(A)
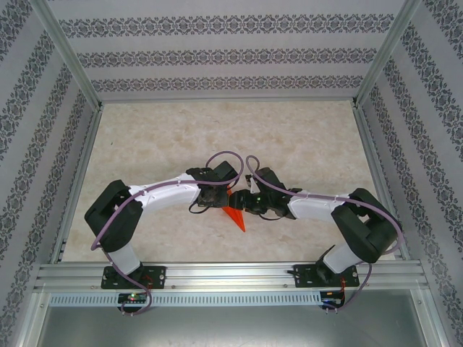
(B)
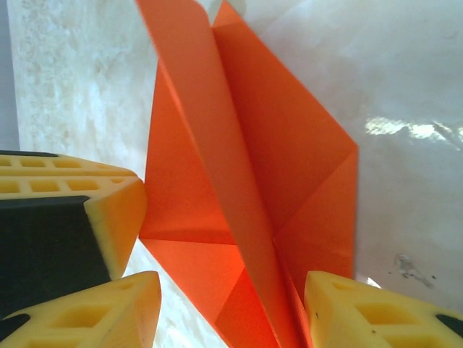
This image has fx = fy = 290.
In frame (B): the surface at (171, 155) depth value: 12.2 cm
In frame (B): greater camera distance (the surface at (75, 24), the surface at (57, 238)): The surface at (75, 24)
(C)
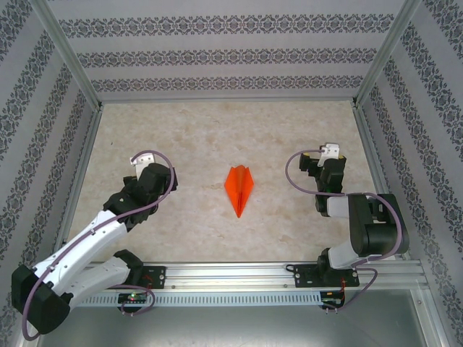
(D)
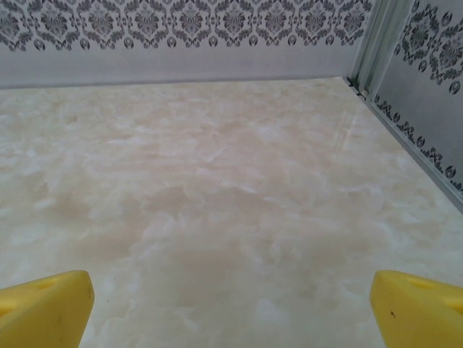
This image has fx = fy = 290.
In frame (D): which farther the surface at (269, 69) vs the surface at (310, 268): The surface at (269, 69)
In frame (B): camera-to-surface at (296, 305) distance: 11.6 cm
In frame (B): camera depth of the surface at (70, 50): 27.5 cm
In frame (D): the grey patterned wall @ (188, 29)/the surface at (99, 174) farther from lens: The grey patterned wall @ (188, 29)
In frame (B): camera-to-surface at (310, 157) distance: 10.8 cm
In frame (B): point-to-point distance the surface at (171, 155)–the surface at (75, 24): 22.6 cm
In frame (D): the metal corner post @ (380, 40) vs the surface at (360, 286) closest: The surface at (360, 286)
